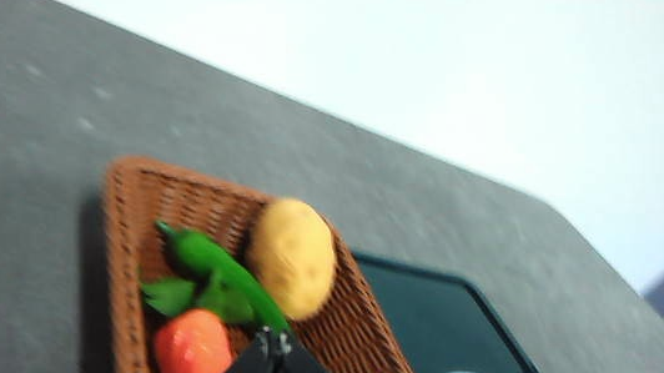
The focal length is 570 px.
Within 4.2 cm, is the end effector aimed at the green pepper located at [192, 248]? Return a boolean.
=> False
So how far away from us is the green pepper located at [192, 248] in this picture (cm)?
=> 38.7 cm
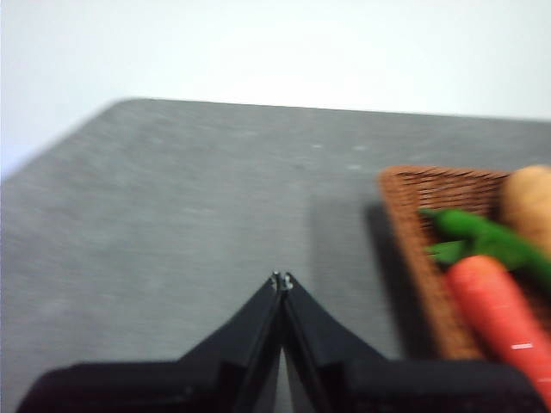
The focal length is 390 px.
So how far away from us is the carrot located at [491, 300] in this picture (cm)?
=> 26.0 cm
